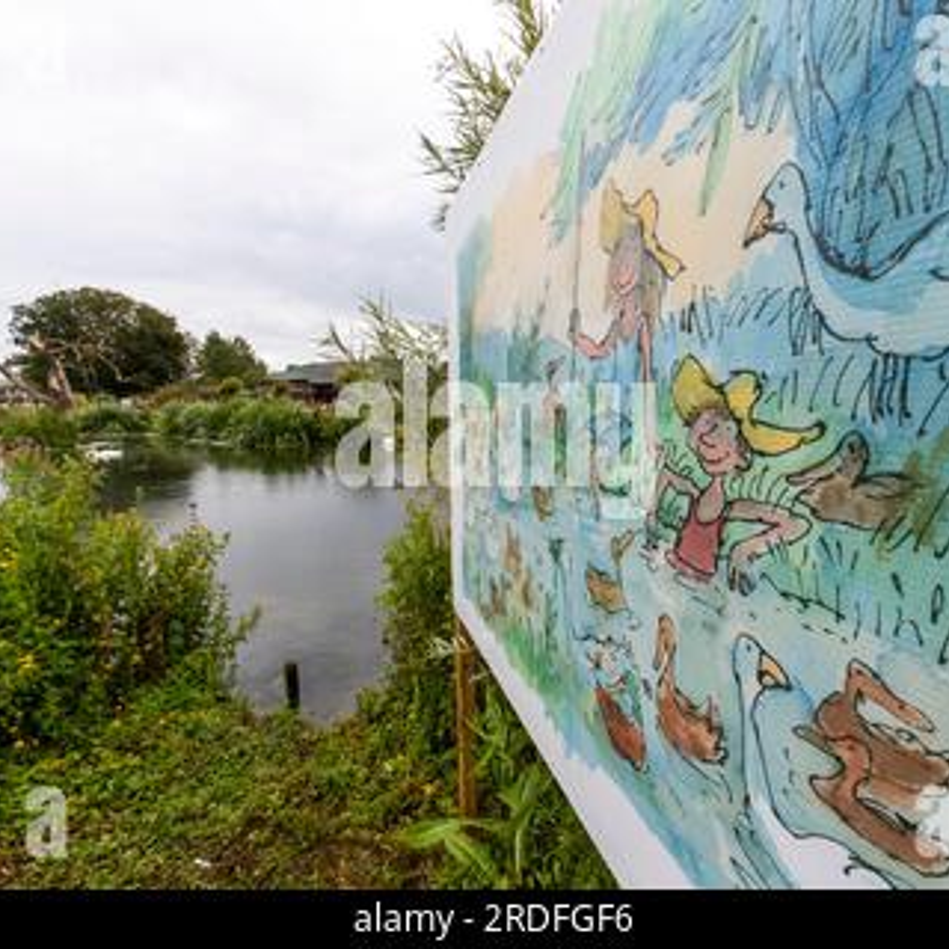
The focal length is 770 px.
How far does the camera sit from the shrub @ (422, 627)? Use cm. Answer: 371
